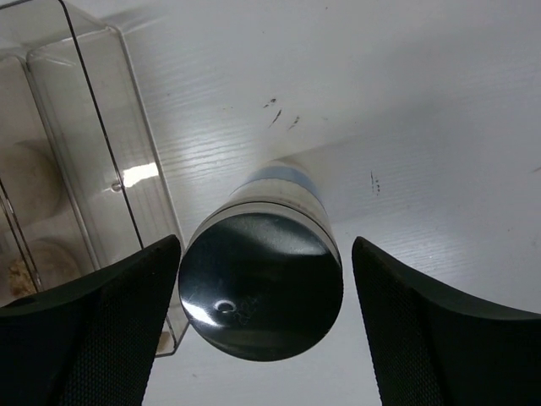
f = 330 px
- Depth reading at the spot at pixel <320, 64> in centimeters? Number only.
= 24
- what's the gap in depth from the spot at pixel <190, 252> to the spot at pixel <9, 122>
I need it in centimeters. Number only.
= 14
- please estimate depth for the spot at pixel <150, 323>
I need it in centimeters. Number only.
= 12
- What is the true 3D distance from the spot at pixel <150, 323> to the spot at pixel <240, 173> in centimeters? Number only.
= 15
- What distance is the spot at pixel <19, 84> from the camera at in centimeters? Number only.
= 25
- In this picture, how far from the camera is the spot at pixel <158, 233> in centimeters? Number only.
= 27
